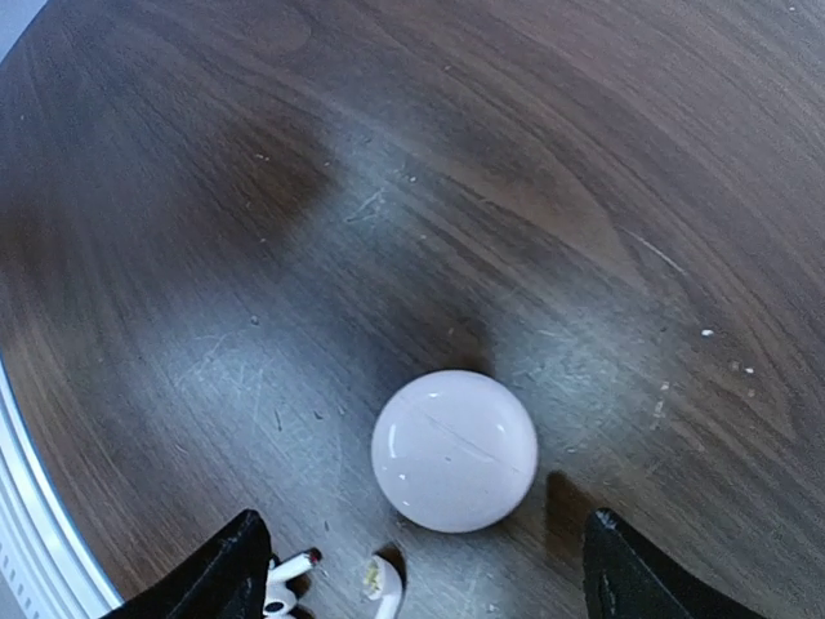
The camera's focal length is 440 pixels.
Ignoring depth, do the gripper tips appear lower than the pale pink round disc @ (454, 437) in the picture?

Yes

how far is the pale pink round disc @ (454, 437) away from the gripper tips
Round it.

Around 3 centimeters

